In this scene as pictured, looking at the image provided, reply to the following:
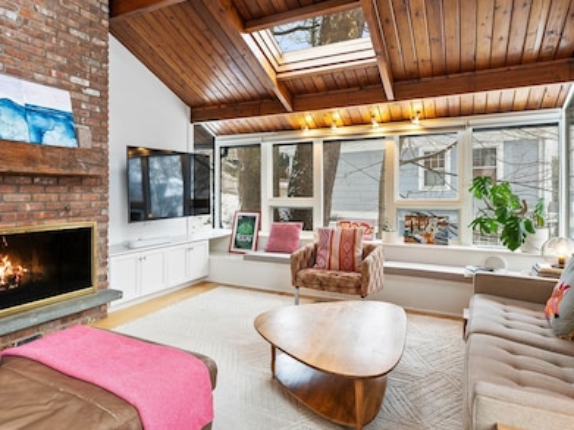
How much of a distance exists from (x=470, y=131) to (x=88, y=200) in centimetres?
426

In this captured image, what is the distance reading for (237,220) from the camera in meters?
5.89

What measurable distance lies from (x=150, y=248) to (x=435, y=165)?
141 inches

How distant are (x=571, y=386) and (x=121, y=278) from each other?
371 cm

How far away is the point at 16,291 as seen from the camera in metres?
3.01

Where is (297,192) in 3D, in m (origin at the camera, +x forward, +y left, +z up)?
(5.77, -0.12, 0.34)

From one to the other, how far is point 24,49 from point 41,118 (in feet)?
1.85

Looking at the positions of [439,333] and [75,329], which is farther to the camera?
[439,333]

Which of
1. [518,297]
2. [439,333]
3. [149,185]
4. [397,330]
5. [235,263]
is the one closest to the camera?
[397,330]

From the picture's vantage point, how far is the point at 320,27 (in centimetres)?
393

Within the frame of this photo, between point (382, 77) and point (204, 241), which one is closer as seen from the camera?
point (382, 77)

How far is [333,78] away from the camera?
448cm

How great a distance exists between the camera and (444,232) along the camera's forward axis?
4947 millimetres

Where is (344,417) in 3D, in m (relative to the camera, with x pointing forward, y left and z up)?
(2.27, -0.30, -1.10)

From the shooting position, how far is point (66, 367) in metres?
1.72

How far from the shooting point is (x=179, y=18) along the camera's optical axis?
12.4 feet

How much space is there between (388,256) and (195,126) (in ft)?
10.8

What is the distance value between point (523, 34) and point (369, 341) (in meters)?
2.99

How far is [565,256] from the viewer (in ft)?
11.6

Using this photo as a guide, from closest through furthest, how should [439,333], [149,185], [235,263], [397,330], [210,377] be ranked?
[210,377] → [397,330] → [439,333] → [149,185] → [235,263]

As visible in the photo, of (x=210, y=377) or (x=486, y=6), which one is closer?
(x=210, y=377)

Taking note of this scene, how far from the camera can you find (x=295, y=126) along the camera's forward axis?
560cm

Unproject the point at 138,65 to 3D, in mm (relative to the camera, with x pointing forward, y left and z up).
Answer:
(4546, 1815, 1826)
